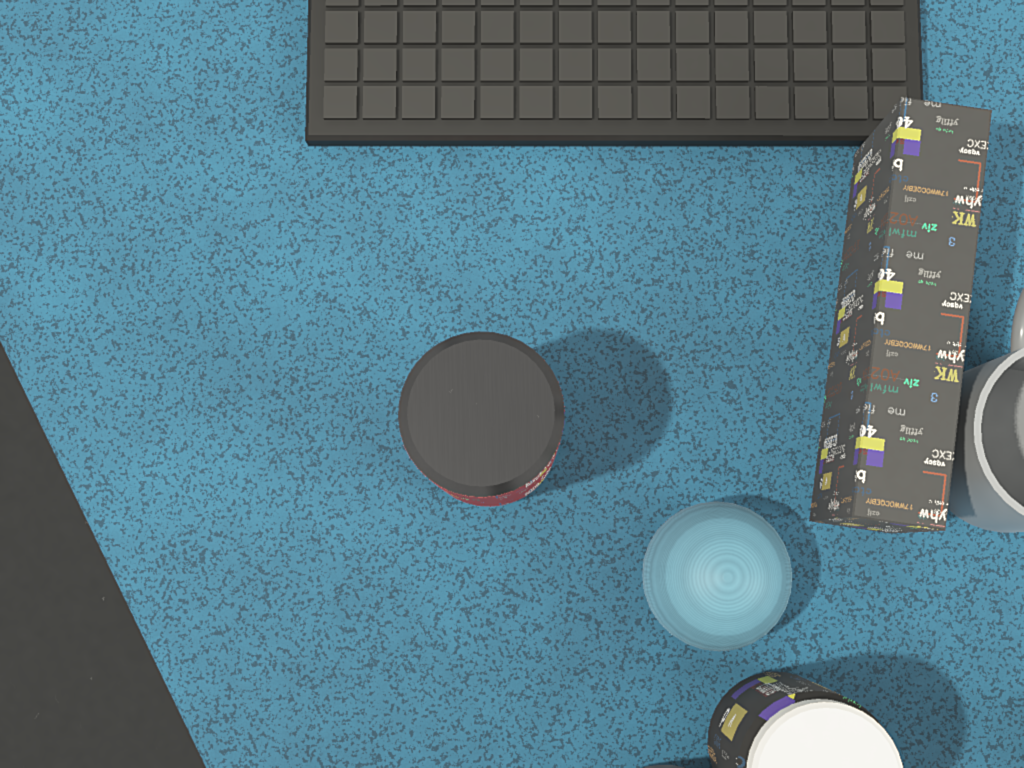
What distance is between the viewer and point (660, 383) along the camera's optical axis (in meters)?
0.655

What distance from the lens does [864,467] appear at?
0.563 metres

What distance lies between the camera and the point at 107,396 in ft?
2.154

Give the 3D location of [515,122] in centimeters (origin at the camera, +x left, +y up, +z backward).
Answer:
(-0.2, 12.7, -65.7)

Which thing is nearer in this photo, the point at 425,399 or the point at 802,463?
the point at 425,399

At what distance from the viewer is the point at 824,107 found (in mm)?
654

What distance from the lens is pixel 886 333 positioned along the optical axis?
57.0 cm

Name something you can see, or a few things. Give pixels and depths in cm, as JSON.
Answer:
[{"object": "ball", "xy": [717, 576], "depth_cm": 57.8}, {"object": "can", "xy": [482, 417], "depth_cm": 53.1}]

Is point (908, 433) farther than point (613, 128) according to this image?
No

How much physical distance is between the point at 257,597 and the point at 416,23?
11.33 inches

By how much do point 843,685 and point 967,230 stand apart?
219mm

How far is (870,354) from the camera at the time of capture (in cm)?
57.1

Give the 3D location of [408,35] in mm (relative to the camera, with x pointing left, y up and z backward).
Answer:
(50, 170, -660)

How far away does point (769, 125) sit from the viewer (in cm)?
65.6

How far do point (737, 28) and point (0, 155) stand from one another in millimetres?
369

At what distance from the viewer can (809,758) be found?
0.522 m

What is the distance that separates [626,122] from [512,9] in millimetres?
80
